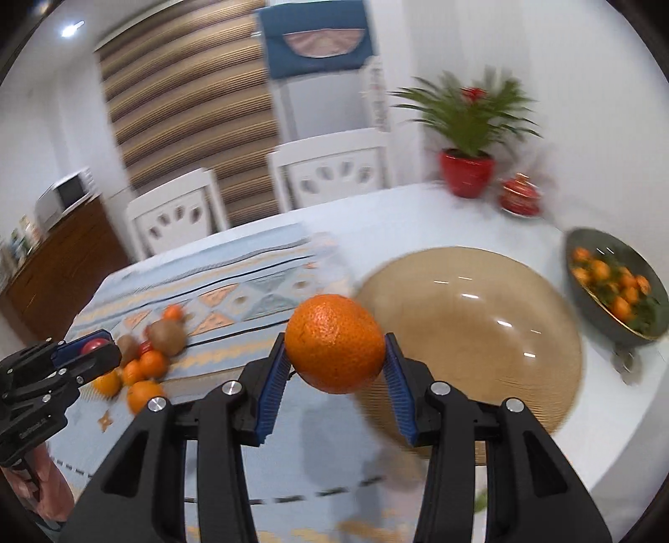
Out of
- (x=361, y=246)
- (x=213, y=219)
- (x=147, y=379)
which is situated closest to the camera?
(x=147, y=379)

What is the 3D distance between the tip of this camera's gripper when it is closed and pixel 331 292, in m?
0.246

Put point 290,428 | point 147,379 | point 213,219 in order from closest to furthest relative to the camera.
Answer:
point 290,428
point 147,379
point 213,219

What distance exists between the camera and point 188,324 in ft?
1.211

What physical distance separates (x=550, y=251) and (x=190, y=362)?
2.164 feet

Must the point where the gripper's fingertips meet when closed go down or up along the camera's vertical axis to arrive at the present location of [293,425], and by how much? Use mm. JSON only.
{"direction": "down", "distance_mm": 116}

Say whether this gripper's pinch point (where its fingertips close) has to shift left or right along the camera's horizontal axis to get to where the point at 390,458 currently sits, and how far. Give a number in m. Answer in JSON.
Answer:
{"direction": "right", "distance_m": 0.049}

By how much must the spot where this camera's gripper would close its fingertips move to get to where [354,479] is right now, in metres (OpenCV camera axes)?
(0.016, 0.145, 0.048)

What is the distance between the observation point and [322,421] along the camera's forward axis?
0.229 metres

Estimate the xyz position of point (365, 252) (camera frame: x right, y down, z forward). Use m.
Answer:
(0.054, -0.042, 0.462)

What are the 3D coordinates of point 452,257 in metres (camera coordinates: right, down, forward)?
(0.154, -0.025, 0.315)

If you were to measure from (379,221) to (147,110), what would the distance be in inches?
74.21

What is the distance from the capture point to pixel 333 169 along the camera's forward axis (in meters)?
0.722

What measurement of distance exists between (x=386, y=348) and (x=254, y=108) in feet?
6.105

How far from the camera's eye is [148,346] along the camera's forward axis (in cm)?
30.7

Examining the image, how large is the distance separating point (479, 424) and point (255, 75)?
1.950 m

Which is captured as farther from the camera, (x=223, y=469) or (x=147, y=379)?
(x=147, y=379)

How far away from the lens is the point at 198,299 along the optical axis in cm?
40.9

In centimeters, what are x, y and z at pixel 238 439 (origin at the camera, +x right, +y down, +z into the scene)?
(-2.8, 4.8, 6.1)

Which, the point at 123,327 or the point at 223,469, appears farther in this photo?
the point at 123,327

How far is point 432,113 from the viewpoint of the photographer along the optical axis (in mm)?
497

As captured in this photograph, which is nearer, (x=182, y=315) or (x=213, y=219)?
(x=182, y=315)

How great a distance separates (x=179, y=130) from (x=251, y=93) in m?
0.573

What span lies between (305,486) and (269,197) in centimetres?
190.1

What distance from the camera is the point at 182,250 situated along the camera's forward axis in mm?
612

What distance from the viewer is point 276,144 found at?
1.620 m

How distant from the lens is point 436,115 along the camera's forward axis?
1.602 feet
